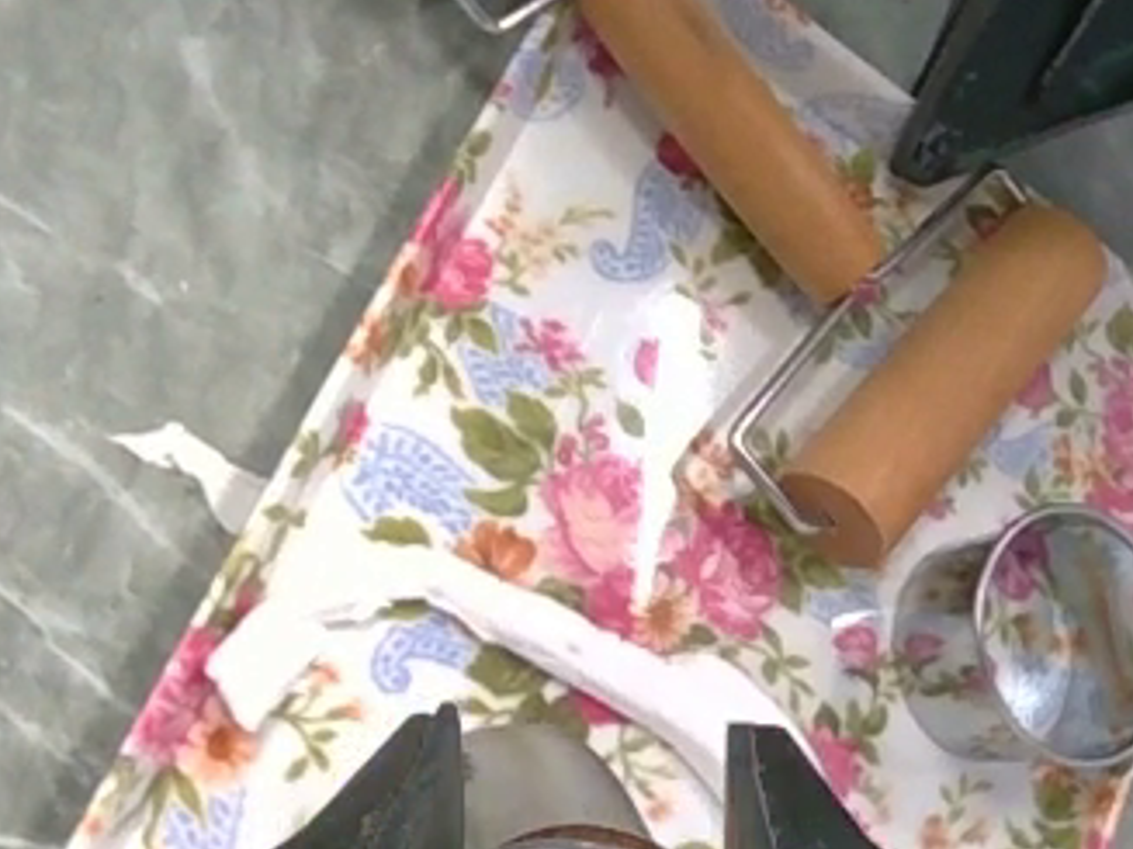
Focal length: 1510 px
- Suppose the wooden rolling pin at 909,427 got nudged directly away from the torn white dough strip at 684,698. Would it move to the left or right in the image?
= right
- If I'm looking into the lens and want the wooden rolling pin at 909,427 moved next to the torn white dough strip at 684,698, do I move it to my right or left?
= right
